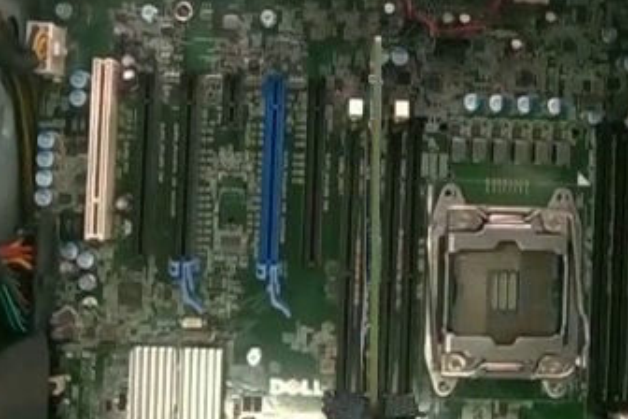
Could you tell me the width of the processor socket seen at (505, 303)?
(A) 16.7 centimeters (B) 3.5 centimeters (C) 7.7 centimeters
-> (C)
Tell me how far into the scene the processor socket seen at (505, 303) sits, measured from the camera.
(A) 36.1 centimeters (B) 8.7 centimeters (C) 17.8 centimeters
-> (A)
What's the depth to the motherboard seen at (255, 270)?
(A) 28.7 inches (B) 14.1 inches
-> (B)
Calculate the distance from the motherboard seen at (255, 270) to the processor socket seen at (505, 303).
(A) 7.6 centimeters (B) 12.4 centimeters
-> (B)
